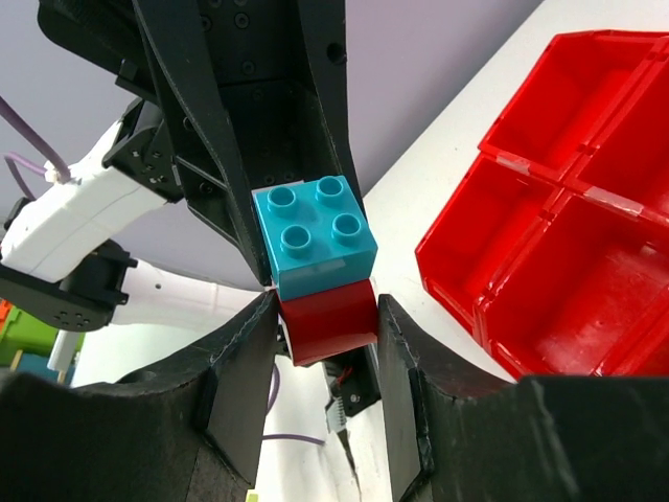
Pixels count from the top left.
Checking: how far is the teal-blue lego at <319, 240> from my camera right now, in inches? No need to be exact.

5 in

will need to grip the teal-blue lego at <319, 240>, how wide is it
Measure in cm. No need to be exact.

3 cm

